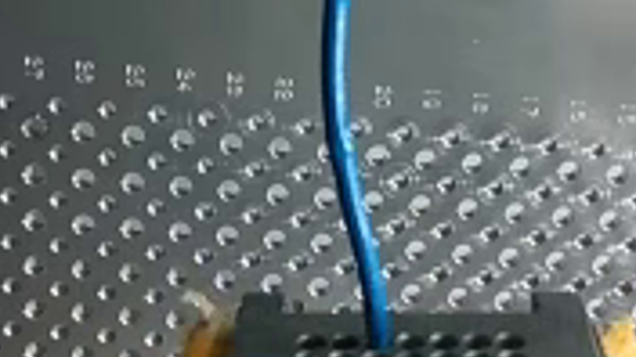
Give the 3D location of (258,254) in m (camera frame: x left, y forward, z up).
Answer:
(0.025, 0.462, -0.032)

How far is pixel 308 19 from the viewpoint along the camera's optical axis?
43.3 cm

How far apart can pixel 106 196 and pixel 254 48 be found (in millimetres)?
89

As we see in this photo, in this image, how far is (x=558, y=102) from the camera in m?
0.44

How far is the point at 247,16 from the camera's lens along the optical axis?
43.4 cm

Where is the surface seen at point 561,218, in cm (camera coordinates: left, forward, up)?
(-10.3, 45.4, -1.7)

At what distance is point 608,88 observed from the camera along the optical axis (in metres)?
0.43

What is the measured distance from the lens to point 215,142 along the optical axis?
44.9cm

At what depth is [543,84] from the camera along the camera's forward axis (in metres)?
0.43

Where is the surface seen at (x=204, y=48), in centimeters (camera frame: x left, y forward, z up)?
(4.5, 43.9, 5.2)

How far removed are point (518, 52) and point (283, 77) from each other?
0.10m

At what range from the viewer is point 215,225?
0.46 m

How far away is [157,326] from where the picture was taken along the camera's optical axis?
0.47 meters

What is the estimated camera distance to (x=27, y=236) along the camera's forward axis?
18.32 inches

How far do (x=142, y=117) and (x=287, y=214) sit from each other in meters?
0.07

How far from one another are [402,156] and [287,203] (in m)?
0.05

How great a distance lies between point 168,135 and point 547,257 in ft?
0.55

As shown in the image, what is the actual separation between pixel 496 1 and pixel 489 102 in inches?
1.60
